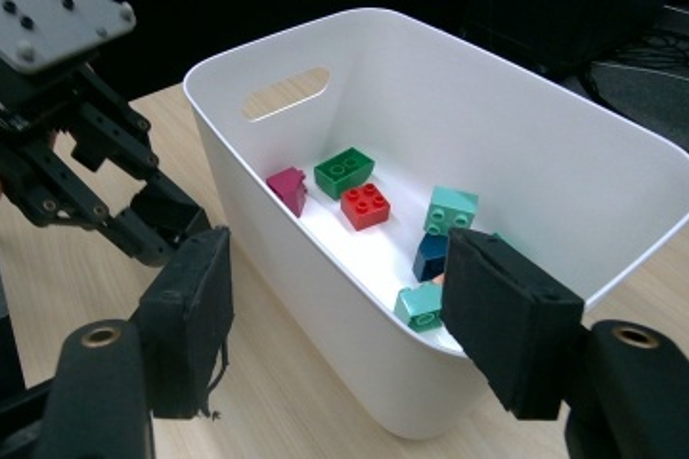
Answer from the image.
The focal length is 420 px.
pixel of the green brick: (343, 173)
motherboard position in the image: Not in frame
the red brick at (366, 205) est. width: 3 centimetres
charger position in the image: Charger not visible
